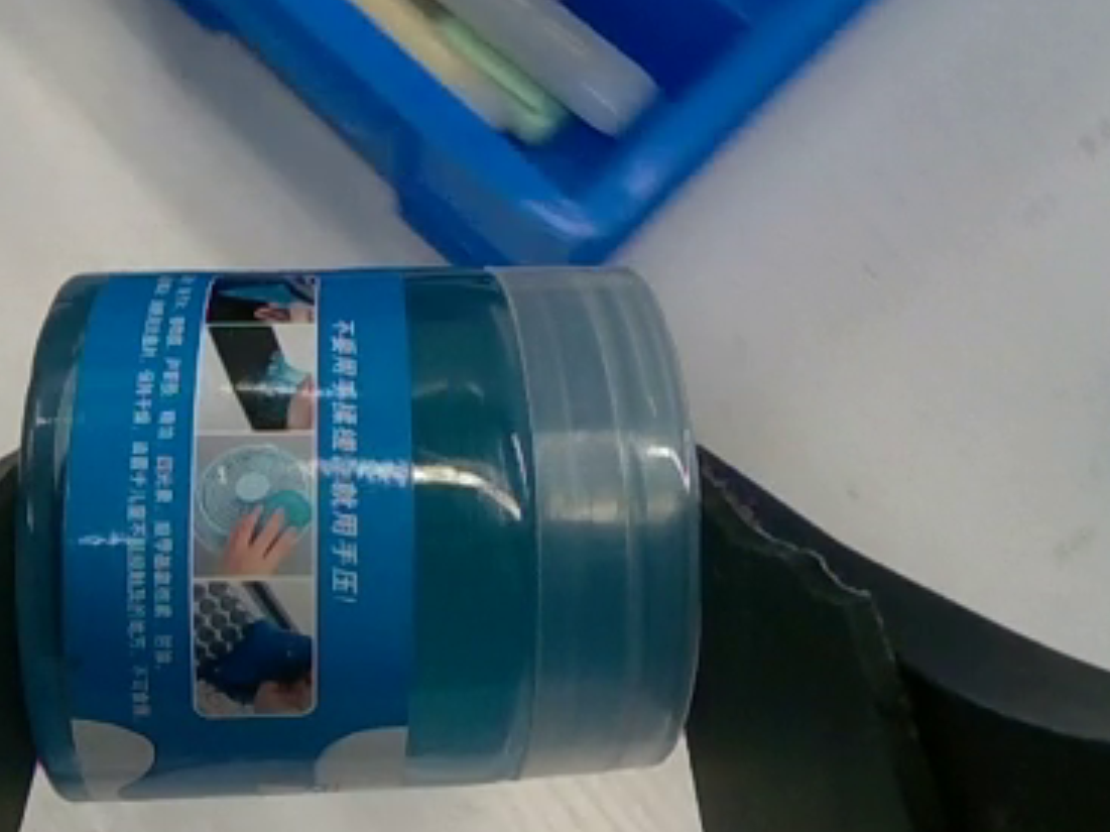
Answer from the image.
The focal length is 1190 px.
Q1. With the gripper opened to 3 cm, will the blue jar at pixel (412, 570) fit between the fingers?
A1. no

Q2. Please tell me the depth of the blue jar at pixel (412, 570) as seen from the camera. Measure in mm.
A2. About 115 mm from the camera.

